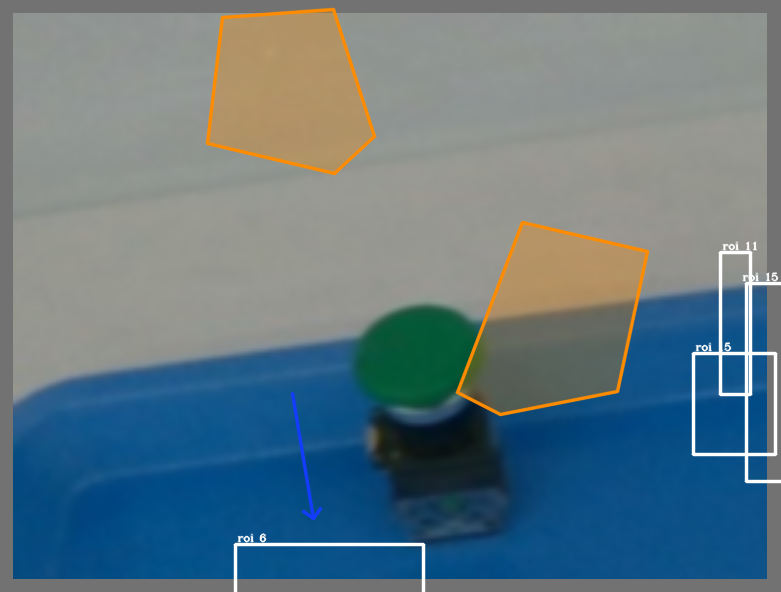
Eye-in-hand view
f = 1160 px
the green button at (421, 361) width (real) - 4 centimeters
